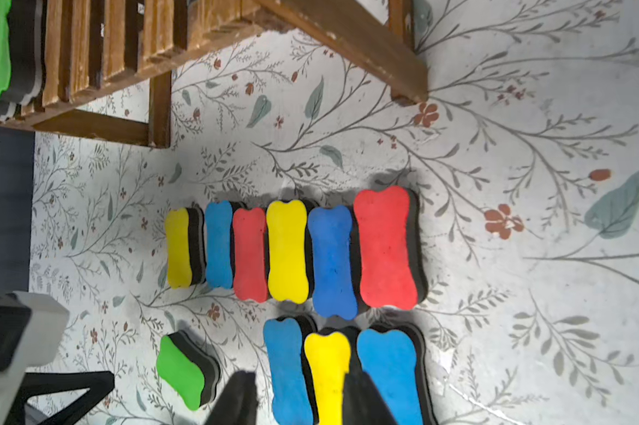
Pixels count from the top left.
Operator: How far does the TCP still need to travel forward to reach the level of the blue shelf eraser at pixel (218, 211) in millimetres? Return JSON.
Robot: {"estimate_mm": 220}
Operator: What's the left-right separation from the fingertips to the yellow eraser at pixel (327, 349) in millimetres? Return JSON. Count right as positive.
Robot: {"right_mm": 16}
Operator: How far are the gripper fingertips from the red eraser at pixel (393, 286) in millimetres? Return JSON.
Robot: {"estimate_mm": 143}
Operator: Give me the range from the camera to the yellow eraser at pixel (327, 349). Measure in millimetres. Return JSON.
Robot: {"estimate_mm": 250}
